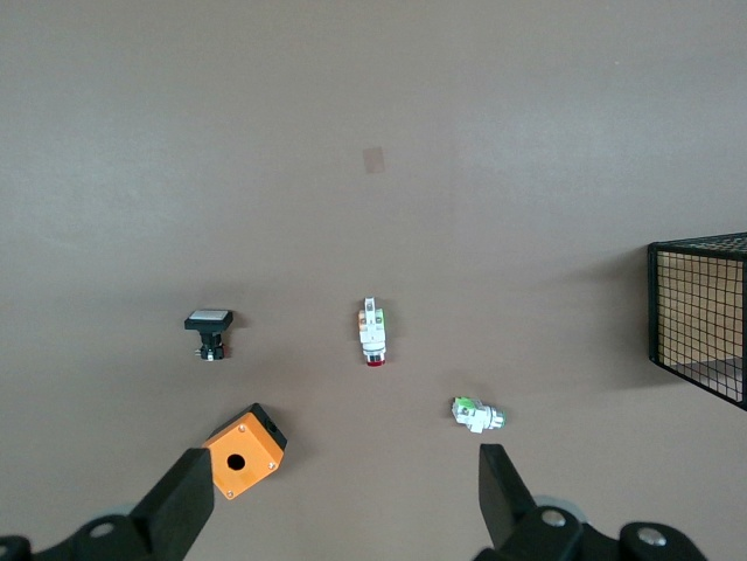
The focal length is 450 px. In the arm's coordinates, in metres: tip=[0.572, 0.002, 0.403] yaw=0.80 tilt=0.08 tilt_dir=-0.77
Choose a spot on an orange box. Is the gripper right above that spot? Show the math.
Orange box: pixel (248, 447)
Spot straight below the gripper: (369, 281)
Offset right in the picture ≈ -0.146 m
Offset up in the picture ≈ -0.187 m
Picture right, in the arm's axes = (cos(yaw), sin(yaw)) = (cos(0.80), sin(0.80)) = (0.697, 0.717)
Picture up, in the arm's axes = (-sin(yaw), cos(yaw)) = (-0.717, 0.697)
Move = offset right × picture right + offset up × picture up = -0.146 × (0.697, 0.717) + (-0.187) × (-0.717, 0.697) = (0.032, -0.235) m
New position = tip + move = (0.572, 0.002) + (0.032, -0.235) = (0.604, -0.233) m
Length of the move = √(0.032² + (-0.235)²) = 0.237 m
Lined up (within 0.02 m)? 0.237 ≥ 0.02, so no
